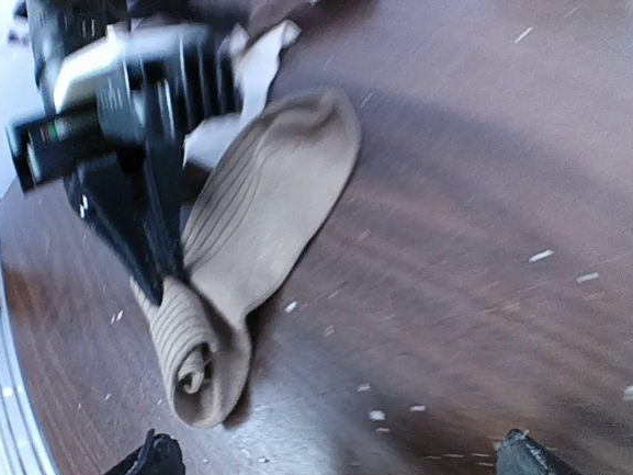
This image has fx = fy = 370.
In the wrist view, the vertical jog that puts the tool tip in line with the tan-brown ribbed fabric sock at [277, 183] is 47 mm up.
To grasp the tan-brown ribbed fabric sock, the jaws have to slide left.
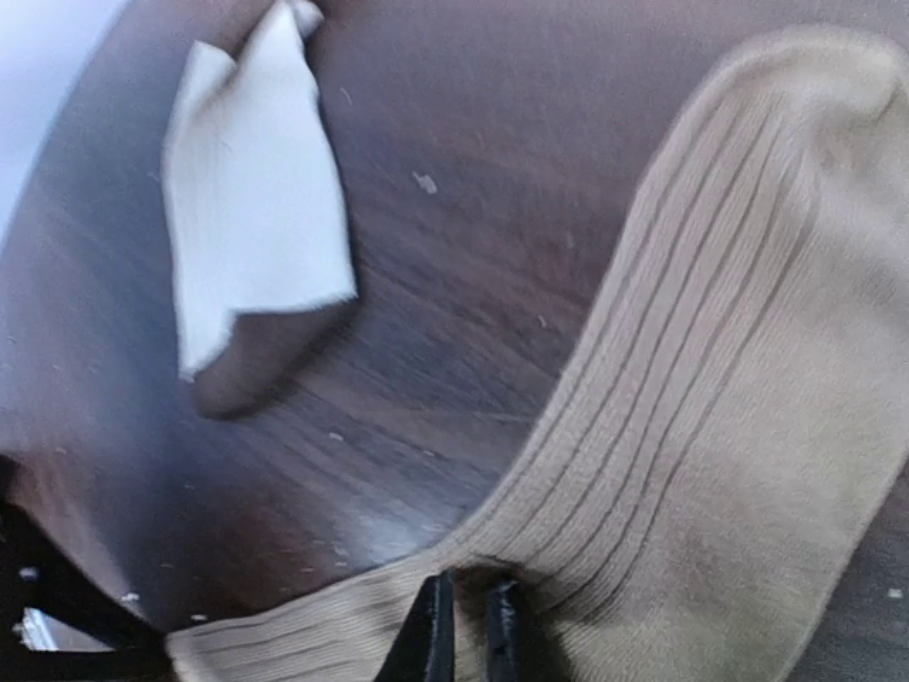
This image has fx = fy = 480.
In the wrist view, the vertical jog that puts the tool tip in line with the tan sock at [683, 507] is 23 mm up.
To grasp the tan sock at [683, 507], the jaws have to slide right.
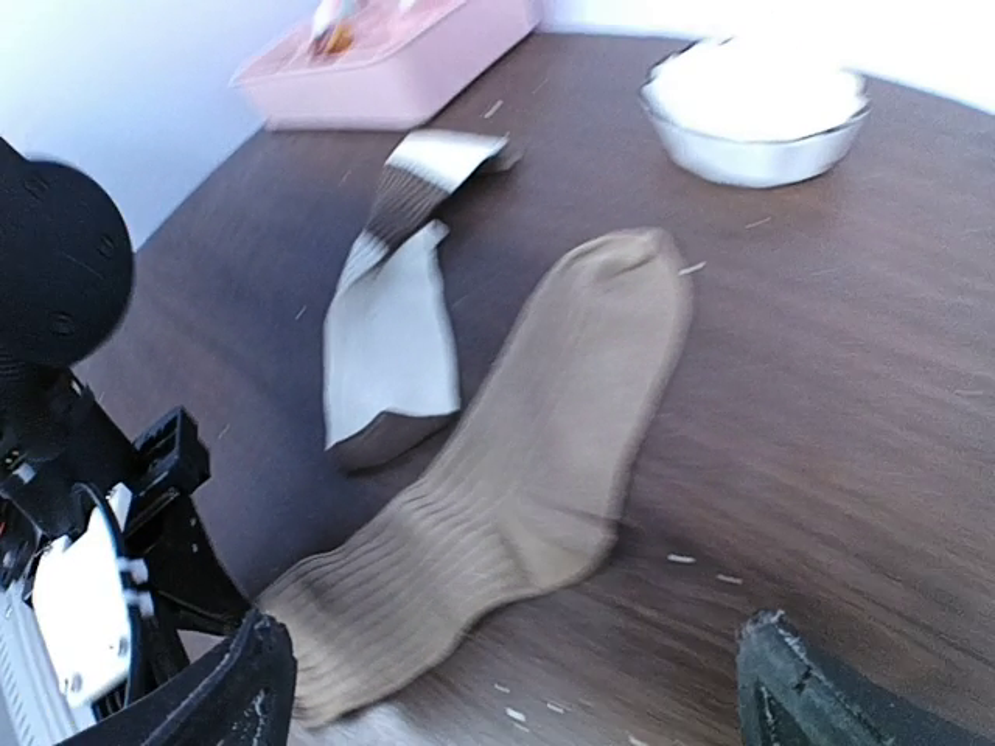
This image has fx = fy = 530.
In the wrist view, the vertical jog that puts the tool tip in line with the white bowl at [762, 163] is 90 mm up.
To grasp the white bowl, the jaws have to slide right.
